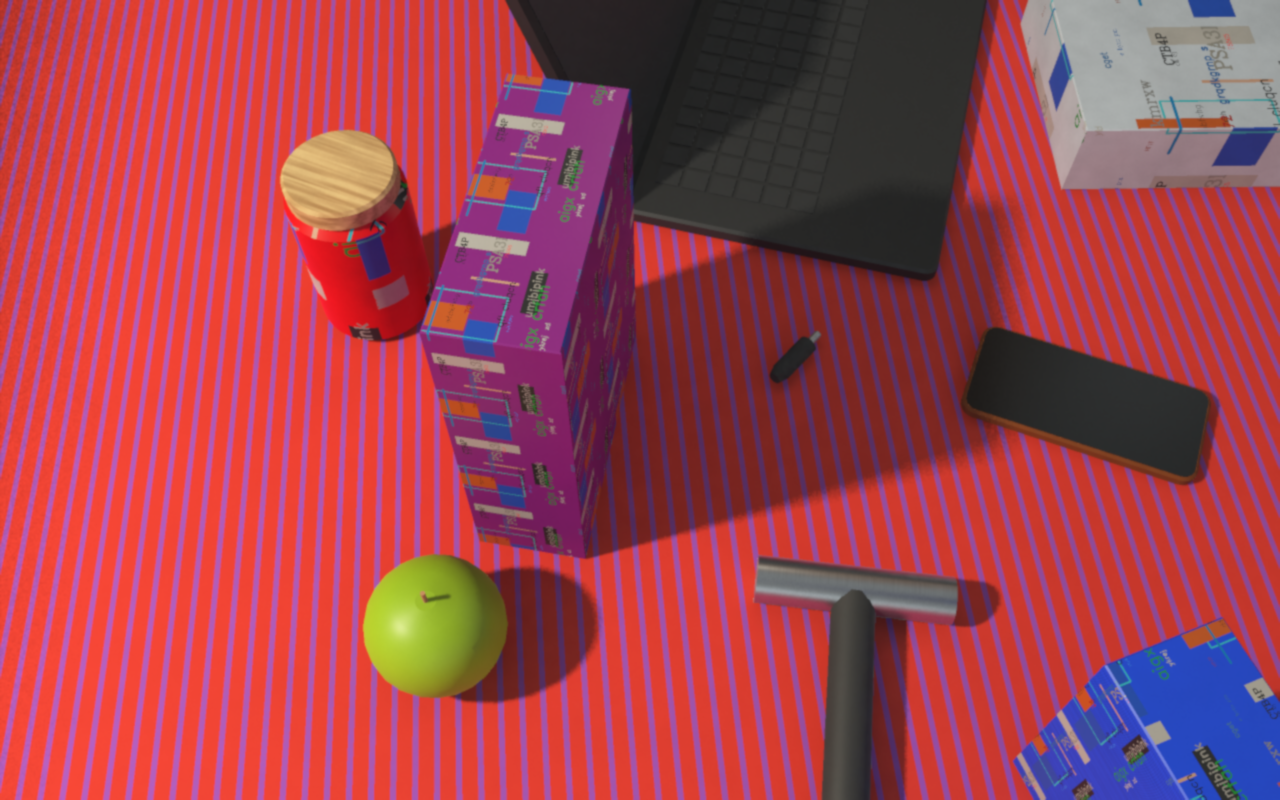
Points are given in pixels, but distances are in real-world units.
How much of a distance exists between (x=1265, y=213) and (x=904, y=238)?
0.256m

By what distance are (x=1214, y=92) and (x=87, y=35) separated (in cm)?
82.7

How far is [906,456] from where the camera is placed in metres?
0.743

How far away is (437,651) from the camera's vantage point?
0.616 m

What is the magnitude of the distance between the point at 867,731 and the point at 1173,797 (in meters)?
0.171

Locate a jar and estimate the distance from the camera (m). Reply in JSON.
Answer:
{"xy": [358, 233], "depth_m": 0.699}

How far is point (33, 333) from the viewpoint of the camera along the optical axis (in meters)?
0.796

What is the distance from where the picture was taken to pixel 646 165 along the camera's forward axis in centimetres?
85.1

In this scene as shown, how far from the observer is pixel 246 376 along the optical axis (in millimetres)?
777

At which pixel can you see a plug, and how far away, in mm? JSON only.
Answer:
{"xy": [794, 357], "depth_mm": 767}

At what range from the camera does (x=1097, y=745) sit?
1.789 ft

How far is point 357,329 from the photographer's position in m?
0.775

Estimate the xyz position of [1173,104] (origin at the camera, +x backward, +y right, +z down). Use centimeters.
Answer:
(-81.3, 35.7, -19.8)

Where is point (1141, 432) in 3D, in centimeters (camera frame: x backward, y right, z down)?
(-74.1, 30.6, 2.0)

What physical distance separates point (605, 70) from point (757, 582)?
1.151 feet

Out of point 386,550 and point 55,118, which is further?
point 55,118

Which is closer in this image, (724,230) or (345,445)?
(345,445)

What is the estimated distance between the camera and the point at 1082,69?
83.1 centimetres

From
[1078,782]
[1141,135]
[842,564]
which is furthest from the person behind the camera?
[1141,135]
